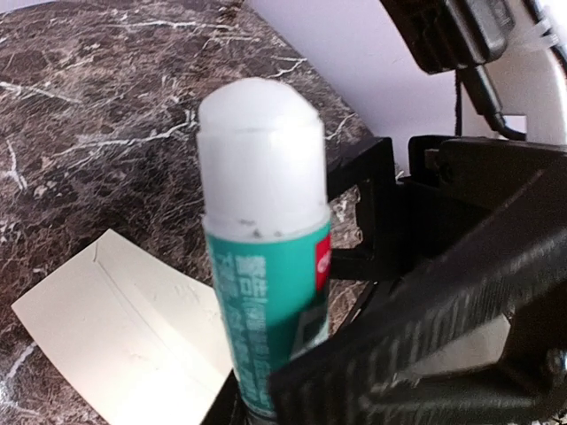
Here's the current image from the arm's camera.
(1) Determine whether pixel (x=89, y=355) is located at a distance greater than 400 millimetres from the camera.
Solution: no
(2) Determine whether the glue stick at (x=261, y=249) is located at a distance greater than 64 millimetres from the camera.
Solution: no
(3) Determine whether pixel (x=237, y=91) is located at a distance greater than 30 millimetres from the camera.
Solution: yes
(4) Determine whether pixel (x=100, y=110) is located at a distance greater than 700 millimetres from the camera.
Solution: no
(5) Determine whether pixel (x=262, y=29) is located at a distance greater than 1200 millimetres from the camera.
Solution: no
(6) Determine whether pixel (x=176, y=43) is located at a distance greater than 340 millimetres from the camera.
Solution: yes
